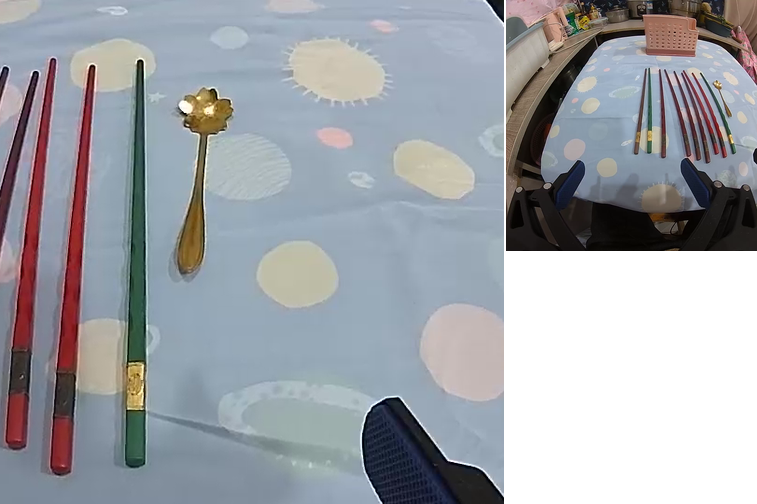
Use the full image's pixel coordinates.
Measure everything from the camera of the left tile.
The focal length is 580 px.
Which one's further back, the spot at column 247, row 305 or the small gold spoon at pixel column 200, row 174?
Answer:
the small gold spoon at pixel column 200, row 174
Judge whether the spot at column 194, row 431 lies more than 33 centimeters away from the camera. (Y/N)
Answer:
N
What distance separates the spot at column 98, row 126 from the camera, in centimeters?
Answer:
approx. 29.9 centimeters
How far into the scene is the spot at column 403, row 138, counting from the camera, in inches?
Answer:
approx. 12.4 inches
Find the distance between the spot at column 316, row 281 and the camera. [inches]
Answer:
approx. 9.9 inches
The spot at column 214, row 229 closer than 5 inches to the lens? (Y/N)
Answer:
N
